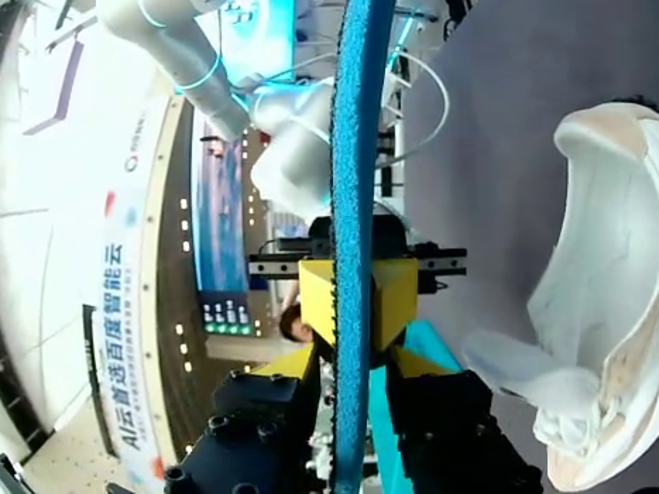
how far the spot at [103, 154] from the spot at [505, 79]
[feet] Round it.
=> The estimated distance from the spot at [505, 79] to the spot at [103, 154] is 23 feet.
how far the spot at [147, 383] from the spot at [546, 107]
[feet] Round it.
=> The estimated distance from the spot at [546, 107] to the spot at [147, 383] is 24 feet.
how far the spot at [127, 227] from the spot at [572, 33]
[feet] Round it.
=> The estimated distance from the spot at [572, 33] to the spot at [127, 227] is 25 feet.
